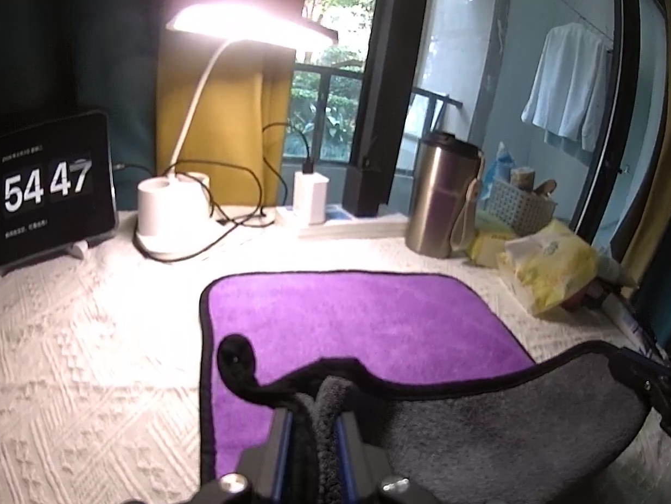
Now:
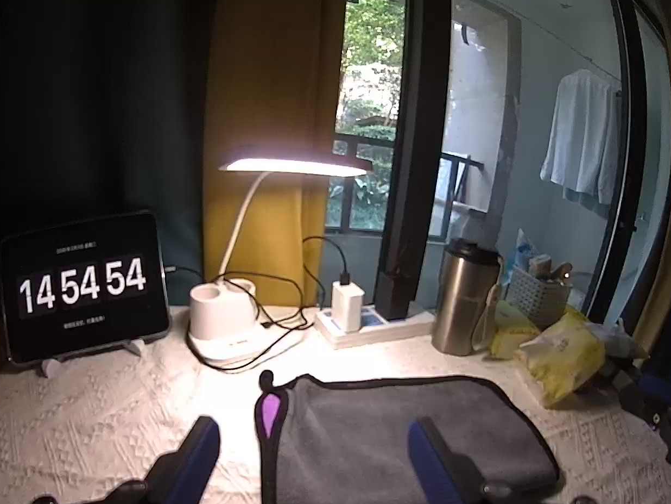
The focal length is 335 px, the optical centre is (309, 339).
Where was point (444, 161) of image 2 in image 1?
[420, 97]
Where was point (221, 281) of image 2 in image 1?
[172, 173]
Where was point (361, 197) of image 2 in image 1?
[333, 134]
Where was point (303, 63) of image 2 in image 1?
out of view
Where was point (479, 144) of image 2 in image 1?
[459, 83]
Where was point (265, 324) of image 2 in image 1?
[220, 221]
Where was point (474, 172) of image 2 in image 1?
[452, 110]
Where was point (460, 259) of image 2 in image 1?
[437, 149]
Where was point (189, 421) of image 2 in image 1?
[123, 314]
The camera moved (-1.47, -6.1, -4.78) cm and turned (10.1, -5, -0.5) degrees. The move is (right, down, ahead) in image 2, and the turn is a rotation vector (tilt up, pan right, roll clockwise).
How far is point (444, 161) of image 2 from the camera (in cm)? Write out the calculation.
Match in image 1: (420, 97)
Lens distortion: too large to triangulate
Depth by eye ~ 200.0 cm
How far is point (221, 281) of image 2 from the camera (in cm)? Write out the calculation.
Match in image 1: (172, 173)
Lens distortion: too large to triangulate
Depth by eye ~ 44.0 cm
